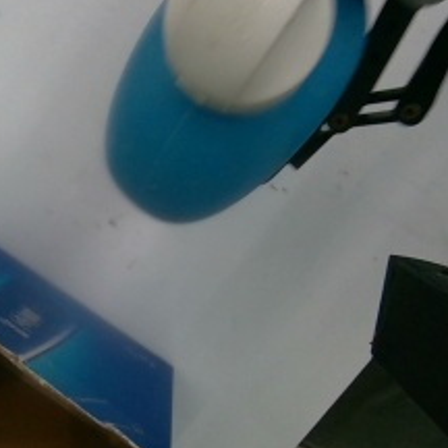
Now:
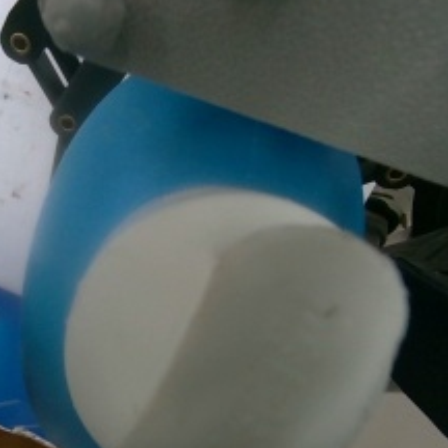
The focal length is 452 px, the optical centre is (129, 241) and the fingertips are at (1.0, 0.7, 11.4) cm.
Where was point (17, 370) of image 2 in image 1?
[105, 377]
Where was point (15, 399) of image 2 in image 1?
[104, 399]
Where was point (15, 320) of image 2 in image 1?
[99, 340]
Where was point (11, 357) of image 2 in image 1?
[96, 365]
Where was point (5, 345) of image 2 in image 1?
[91, 357]
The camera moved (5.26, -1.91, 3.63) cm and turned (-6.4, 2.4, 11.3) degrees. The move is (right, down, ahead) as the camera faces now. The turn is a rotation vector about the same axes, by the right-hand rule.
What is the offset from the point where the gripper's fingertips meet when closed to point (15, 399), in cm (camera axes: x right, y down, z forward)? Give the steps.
In image 1: (104, 399)
Lens distortion: small
Corrected for the turn = (104, 399) rotated by (6.4, -2.4, -11.3) degrees = (112, 348)
Shift in x = 112 - 15 = 97 px
Pixels from centre = 112 - 129 = -17 px
Depth = (focal length * move right - pixels from centre * move ahead) / shift = (452 * 5.26 - (-17) * 3.63) / 97 = (2377.52 - (-61.71)) / 97 = 2439.23 / 97 = 25.1 cm
Right of the camera = (x - centre x) * depth / focal length = (15 - 129) * 25.1 / 452 = -6.3 cm
Down from the camera = (y - centre y) * depth / focal length = (399 - 241) * 25.1 / 452 = 8.8 cm
Offset = (right, down, depth) - fingertips = (-6.3, 8.8, 25.1) - (1.0, 0.7, 11.4) = (-7.3, 8.1, 13.7) cm
Is that point where the fingertips would close? no
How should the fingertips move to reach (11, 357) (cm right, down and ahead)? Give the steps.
In image 1: (96, 365)
Lens distortion: small
Corrected for the turn = (96, 365) rotated by (6.4, -2.4, -11.3) degrees = (98, 318)
Shift in x = 98 - 11 = 87 px
Pixels from centre = 98 - 129 = -31 px
Depth = (focal length * move right - pixels from centre * move ahead) / shift = (452 * 5.26 - (-31) * 3.63) / 87 = (2377.52 - (-112.53)) / 87 = 2490.05 / 87 = 28.6 cm
Right of the camera = (x - centre x) * depth / focal length = (11 - 129) * 28.6 / 452 = -7.5 cm
Down from the camera = (y - centre y) * depth / focal length = (357 - 241) * 28.6 / 452 = 7.3 cm
Offset = (right, down, depth) - fingertips = (-7.5, 7.3, 28.6) - (1.0, 0.7, 11.4) = (-8.5, 6.6, 17.2) cm
Is that point where the fingertips would close? no
